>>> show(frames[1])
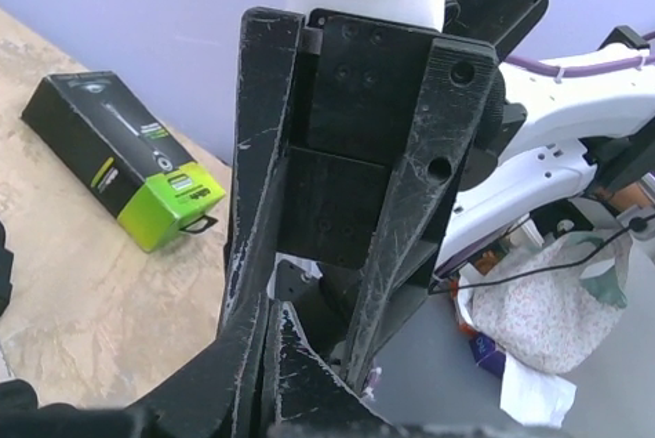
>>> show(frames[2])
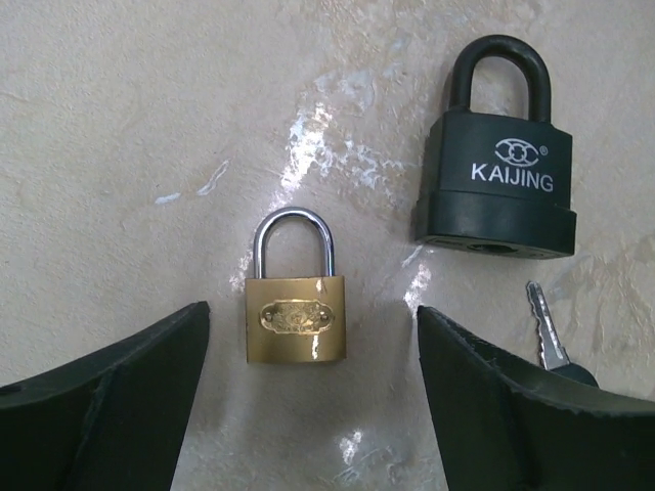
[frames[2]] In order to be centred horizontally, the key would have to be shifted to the left.
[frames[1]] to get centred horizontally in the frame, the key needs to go right.
